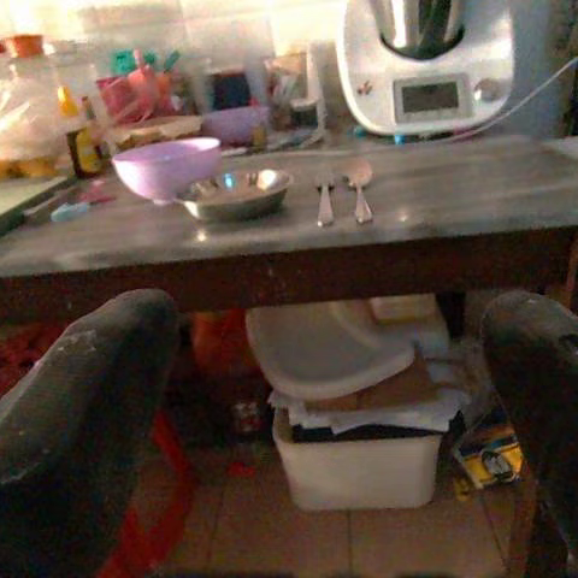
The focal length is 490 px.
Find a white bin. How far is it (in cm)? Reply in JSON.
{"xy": [377, 472], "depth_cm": 95.8}
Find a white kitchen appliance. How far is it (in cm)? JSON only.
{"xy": [425, 66], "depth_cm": 80.7}
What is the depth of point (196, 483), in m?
1.070
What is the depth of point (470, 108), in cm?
78.0
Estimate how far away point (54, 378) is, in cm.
6.5
